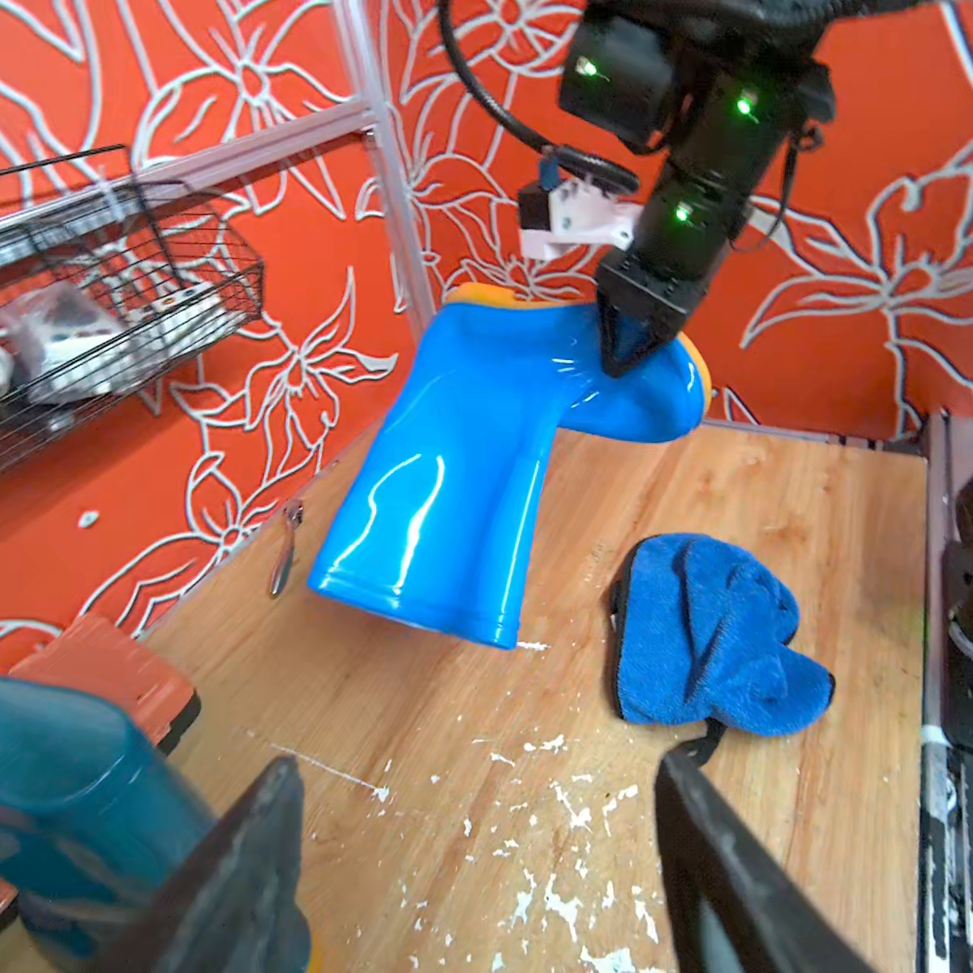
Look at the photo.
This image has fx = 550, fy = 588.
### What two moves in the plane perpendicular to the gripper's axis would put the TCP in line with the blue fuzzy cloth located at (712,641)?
Shift 18.9 centimeters right and 21.6 centimeters down.

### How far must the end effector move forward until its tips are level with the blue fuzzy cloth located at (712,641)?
Still 26.3 centimeters.

